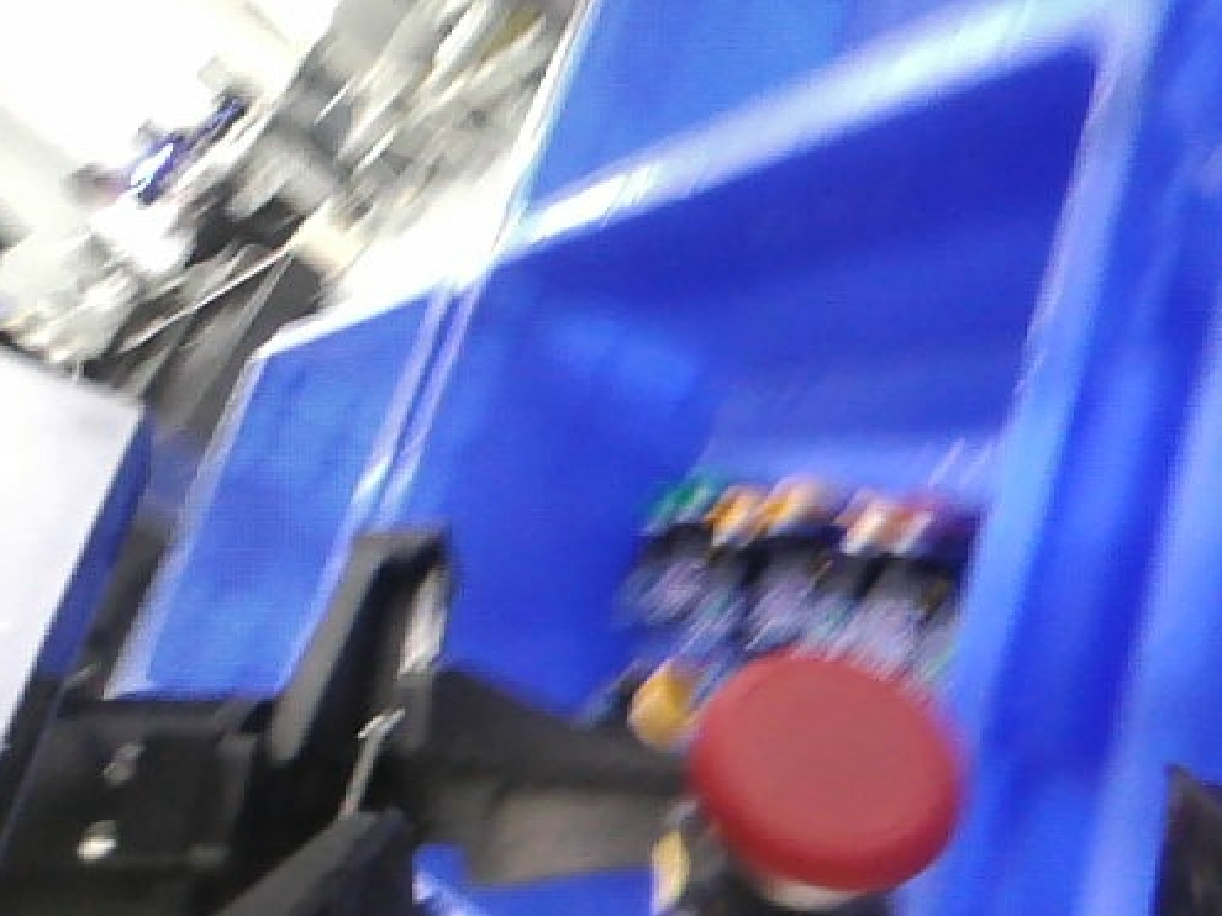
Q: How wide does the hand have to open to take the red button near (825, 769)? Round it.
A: Somewhere near 0.03 m.
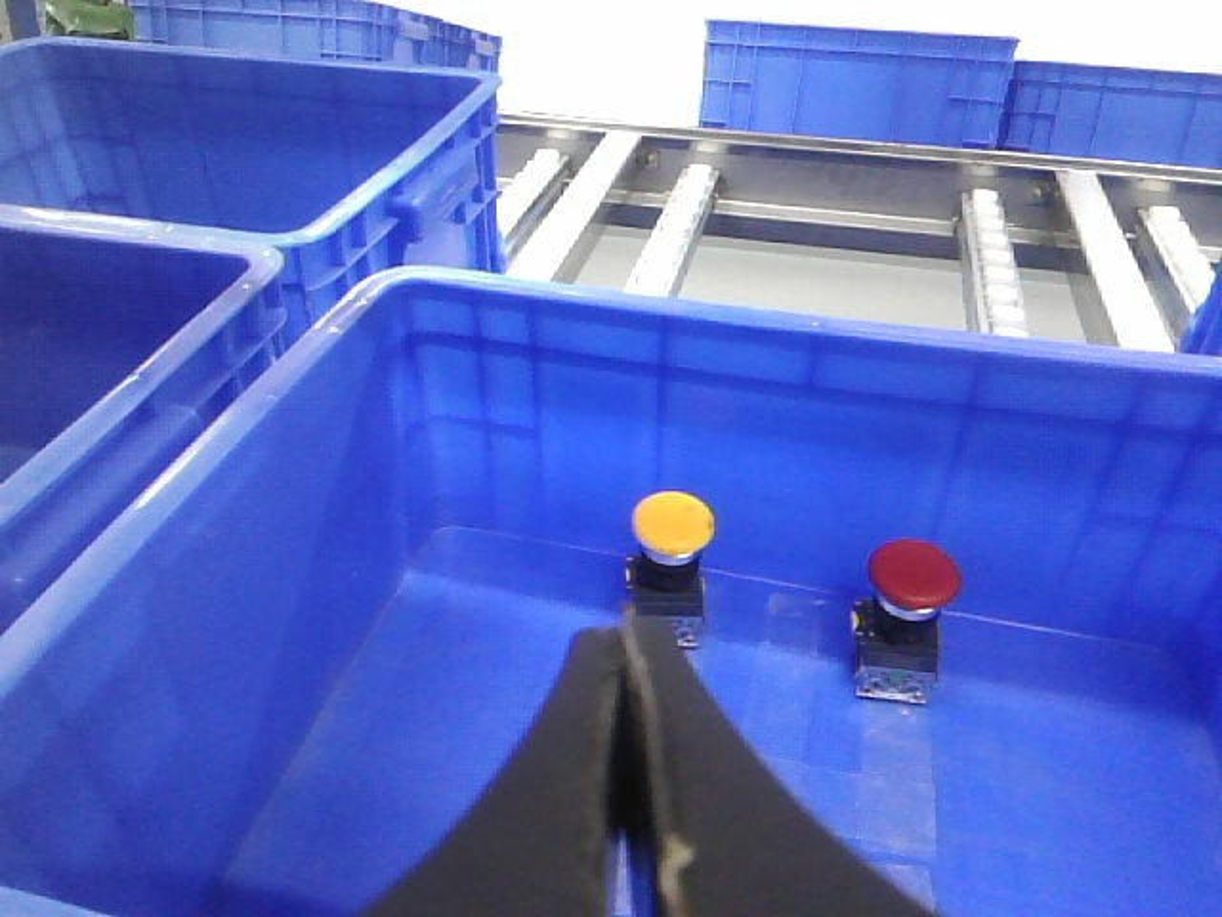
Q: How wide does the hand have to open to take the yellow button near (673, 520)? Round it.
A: Somewhere near 0.04 m.
